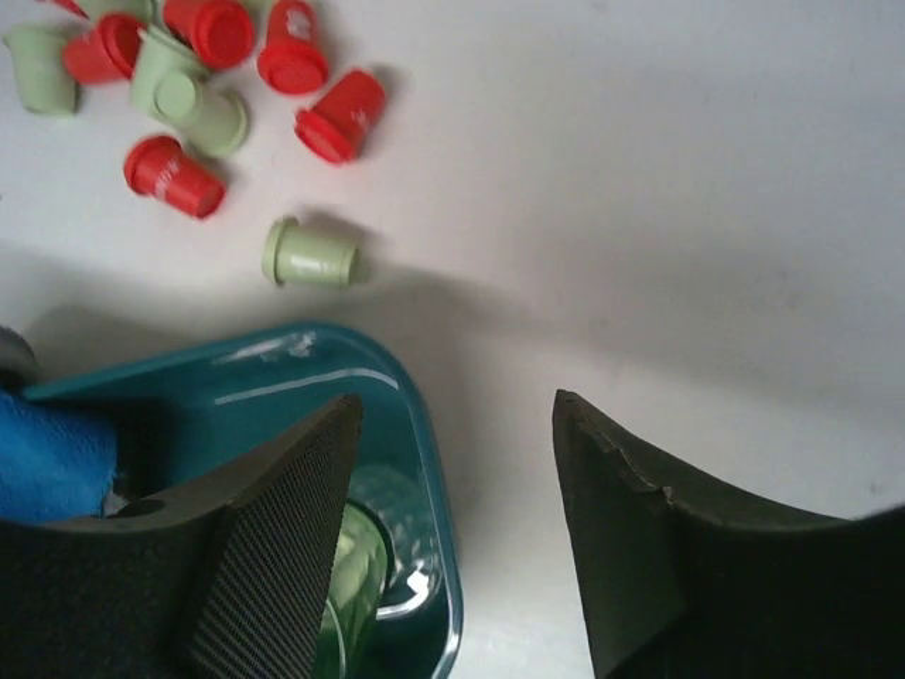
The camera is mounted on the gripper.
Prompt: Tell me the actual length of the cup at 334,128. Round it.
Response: about 0.05 metres

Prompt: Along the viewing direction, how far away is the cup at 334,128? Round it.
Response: about 0.27 metres

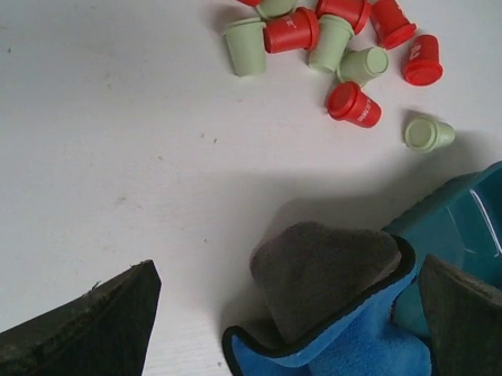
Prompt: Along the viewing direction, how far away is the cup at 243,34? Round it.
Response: about 0.35 metres

